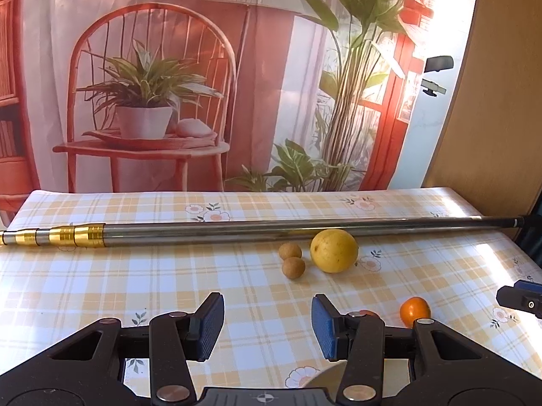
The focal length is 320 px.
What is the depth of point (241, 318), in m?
0.319
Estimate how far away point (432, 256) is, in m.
0.453
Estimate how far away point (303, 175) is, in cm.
87.2
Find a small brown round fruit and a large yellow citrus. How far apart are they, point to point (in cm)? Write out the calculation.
Small brown round fruit: pixel (294, 266), depth ≈ 36.9 cm
Large yellow citrus: pixel (334, 249), depth ≈ 36.5 cm
Difference across the image ≈ 5.1 cm
Depth difference = 36.9 - 36.5 = 0.4 cm
Straight-line distance = sqrt(difference across the image^2 + depth difference^2) = sqrt(5.1^2 + 0.4^2) = 5.1 cm
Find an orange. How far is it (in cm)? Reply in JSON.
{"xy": [416, 308], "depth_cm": 31.8}
